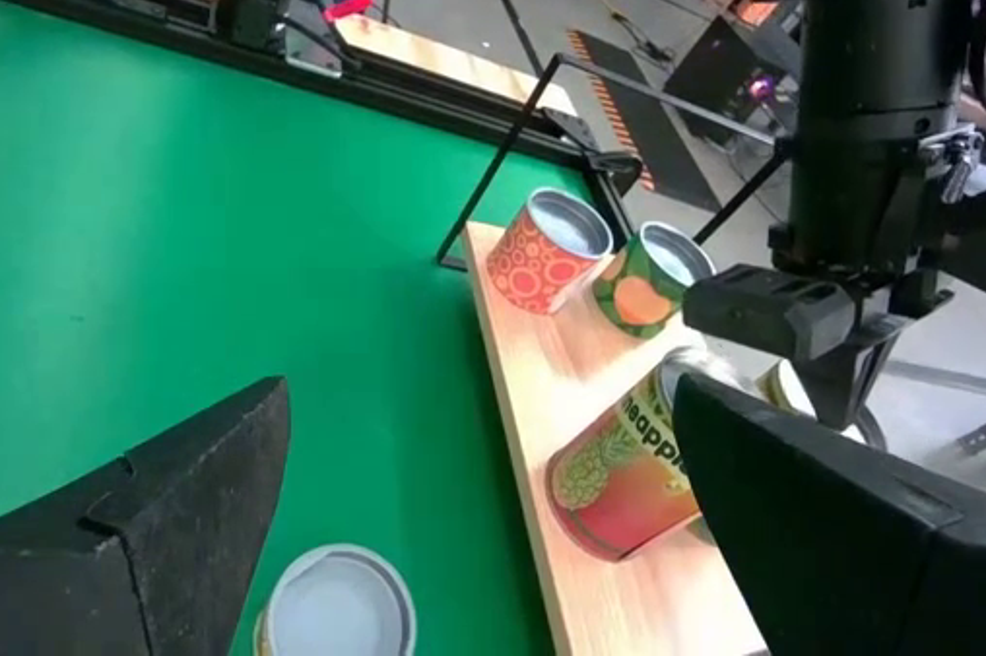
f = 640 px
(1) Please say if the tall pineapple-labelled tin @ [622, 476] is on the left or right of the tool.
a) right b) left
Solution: a)
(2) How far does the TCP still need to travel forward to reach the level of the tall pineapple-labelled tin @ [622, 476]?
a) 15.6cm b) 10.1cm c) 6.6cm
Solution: a)
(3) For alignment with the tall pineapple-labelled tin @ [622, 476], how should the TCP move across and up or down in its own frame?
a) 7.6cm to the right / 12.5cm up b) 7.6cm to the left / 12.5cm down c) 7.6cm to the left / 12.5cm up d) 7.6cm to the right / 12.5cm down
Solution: d)
